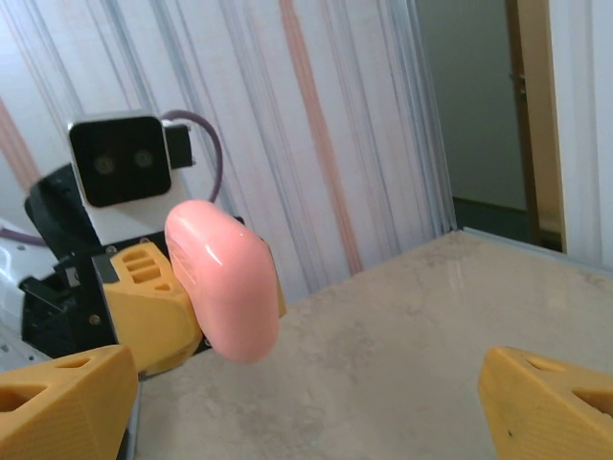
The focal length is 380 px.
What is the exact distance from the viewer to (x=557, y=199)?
706 mm

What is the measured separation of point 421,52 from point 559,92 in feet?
0.930

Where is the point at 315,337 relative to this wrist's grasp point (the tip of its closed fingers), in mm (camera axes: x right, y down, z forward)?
(18, 149, 532)

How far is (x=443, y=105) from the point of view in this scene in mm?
3017

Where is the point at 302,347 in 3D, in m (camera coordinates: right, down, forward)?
(-0.003, 0.195, 0.613)

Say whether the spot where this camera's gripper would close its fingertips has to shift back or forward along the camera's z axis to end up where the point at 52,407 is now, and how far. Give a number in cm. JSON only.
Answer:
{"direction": "back", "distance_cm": 2.8}

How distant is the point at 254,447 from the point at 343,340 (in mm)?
209

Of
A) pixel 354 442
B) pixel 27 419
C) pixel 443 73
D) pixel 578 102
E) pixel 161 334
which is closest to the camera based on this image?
pixel 27 419

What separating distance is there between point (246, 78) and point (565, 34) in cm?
53.8

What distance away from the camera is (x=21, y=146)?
0.621 m

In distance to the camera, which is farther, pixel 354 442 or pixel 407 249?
pixel 407 249

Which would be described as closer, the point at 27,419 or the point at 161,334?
the point at 27,419

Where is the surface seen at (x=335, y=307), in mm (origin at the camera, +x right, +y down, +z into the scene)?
(58, 147, 700)

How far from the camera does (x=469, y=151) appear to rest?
297.3 cm

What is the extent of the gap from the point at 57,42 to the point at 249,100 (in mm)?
323

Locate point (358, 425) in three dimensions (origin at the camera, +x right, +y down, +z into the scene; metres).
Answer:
(0.064, 0.230, 0.438)

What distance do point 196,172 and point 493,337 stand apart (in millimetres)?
569

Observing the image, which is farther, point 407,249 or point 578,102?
point 407,249

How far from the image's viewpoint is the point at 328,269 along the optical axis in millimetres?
854

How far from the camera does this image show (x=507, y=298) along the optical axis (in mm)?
579

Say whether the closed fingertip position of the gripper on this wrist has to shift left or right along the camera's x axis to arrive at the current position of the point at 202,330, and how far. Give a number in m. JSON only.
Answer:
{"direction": "left", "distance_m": 0.033}

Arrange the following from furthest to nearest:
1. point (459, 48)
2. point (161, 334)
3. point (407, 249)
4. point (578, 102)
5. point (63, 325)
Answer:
point (459, 48), point (407, 249), point (578, 102), point (63, 325), point (161, 334)

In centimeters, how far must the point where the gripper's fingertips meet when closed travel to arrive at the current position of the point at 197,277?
4.0

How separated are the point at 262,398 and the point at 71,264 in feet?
1.352

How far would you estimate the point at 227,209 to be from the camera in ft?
2.472

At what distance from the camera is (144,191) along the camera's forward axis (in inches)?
7.40

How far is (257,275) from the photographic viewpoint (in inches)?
4.04
